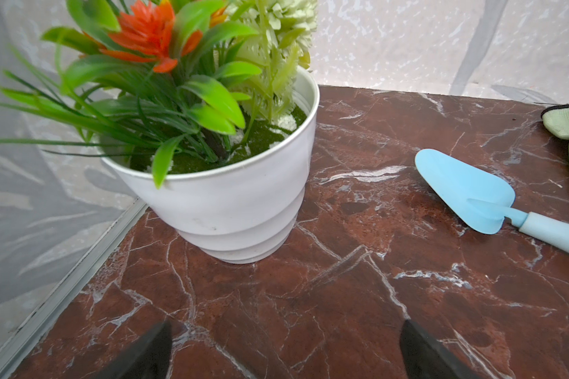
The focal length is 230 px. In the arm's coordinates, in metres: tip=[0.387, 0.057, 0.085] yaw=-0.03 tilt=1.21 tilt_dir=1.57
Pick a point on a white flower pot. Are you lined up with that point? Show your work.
White flower pot: at (235, 205)
Where the gripper would land if lowered straight down: (292, 370)
Offset right in the image: about -0.023 m
Offset up in the image: about 0.053 m
Image right, in the arm's axes = (cos(yaw), sin(yaw)) = (cos(-0.03), sin(-0.03)) = (1.000, -0.030)
Image up, in the arm's axes = (-sin(yaw), cos(yaw)) = (0.030, 1.000)
Move = offset right * image right + offset up * image up = -0.023 * (1.000, -0.030) + 0.053 * (0.030, 1.000) = (-0.021, 0.054) m
Target = tip + move = (0.387, 0.057) + (-0.021, 0.054) = (0.366, 0.111) m
Length of the move = sqrt((-0.021)^2 + 0.054^2) = 0.058 m
Lined up (within 0.02 m)? 0.058 >= 0.02, so no
